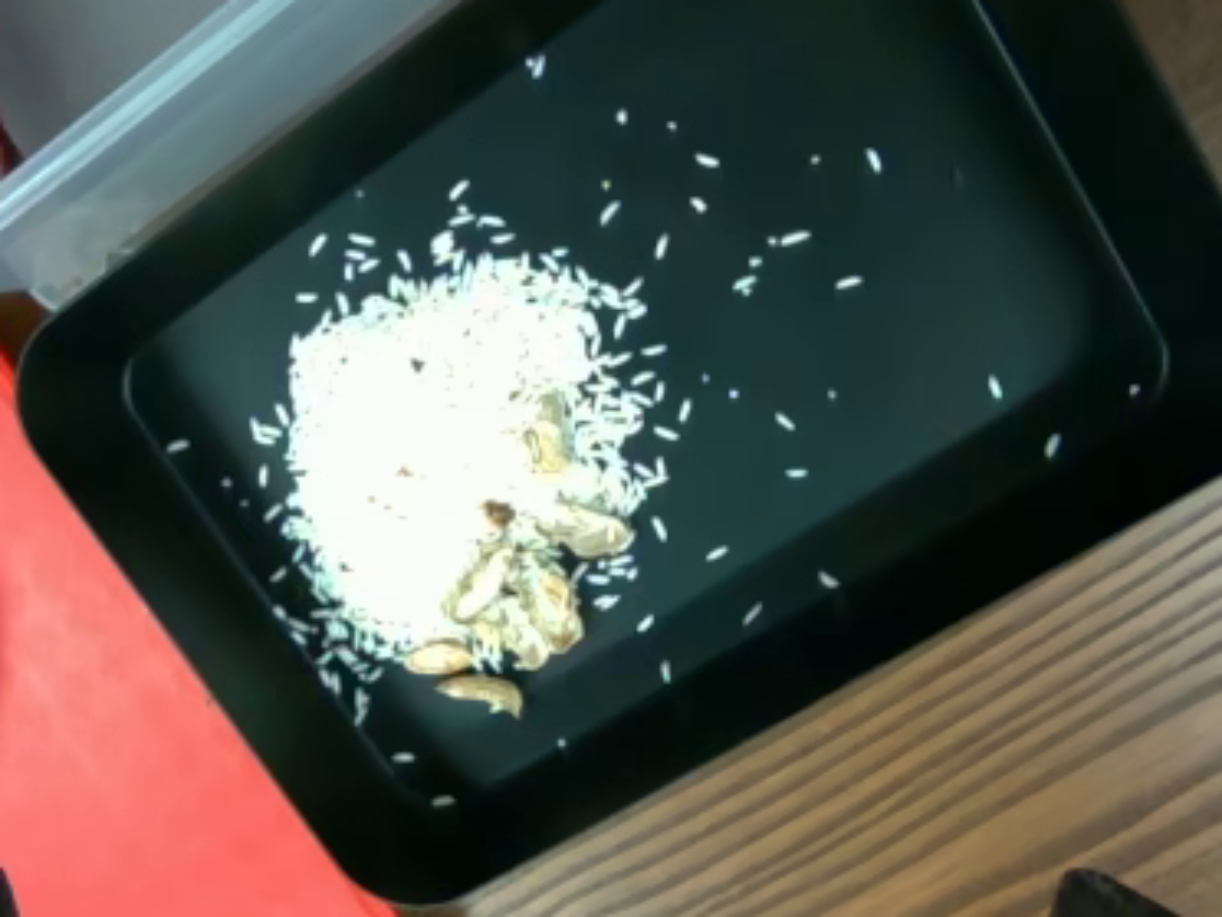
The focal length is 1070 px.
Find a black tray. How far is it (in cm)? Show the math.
Pixel: (1039, 235)
Opposite edges: (157, 615), (1146, 60)
Size in pixels = sqrt((1146 - 157)**2 + (615 - 60)**2) = 1134 px
Physical size ~ 27.3 cm
Distance from the camera = focal length * physical size / size in pixels = 1070 * 27.3 / 1134 = 25.8 cm
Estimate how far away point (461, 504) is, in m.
0.298
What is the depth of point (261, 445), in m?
0.306
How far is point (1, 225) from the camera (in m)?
0.198
